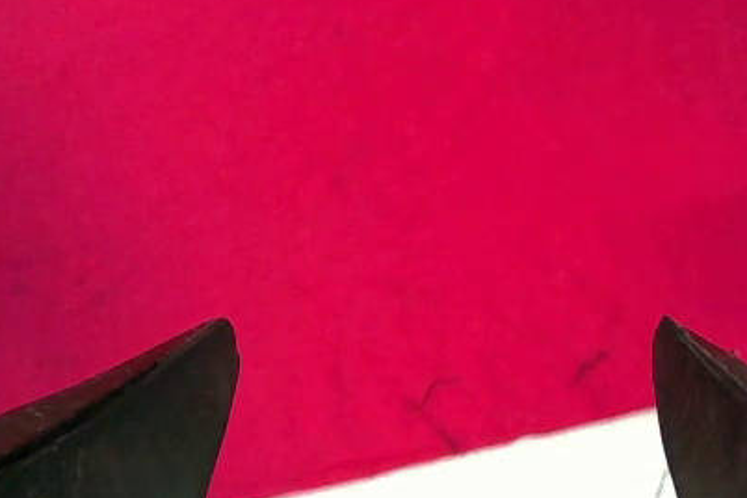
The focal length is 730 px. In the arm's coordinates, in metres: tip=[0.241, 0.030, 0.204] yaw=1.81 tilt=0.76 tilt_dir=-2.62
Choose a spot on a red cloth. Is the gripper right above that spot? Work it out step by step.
Red cloth: pixel (407, 91)
Where the gripper would land: (568, 228)
Error right in the picture ≈ -0.076 m
Error up in the picture ≈ 0.063 m
Picture right, in the arm's axes = (cos(yaw), sin(yaw)) = (cos(1.81), sin(1.81)) = (-0.237, 0.972)
Picture up, in the arm's axes = (-sin(yaw), cos(yaw)) = (-0.972, -0.237)
Move = error right * picture right + error up * picture up = -0.076 * (-0.237, 0.972) + 0.063 * (-0.972, -0.237) = (-0.043, -0.089) m
Goal = tip + move = (0.241, 0.030) + (-0.043, -0.089) = (0.198, -0.059) m
Length of the move = sqrt((-0.043)^2 + (-0.089)^2) = 0.099 m
Lined up (within 0.02 m)? 0.099 >= 0.02, so no
